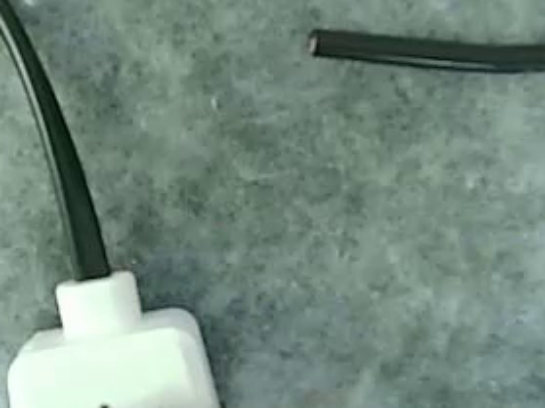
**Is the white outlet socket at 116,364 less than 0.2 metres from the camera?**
yes

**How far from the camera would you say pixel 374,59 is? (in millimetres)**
119 millimetres

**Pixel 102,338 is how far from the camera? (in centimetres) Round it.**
12 centimetres

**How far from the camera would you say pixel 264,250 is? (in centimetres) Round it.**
12 centimetres

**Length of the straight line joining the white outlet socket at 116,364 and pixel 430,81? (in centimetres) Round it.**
6 centimetres

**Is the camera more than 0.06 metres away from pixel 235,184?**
yes

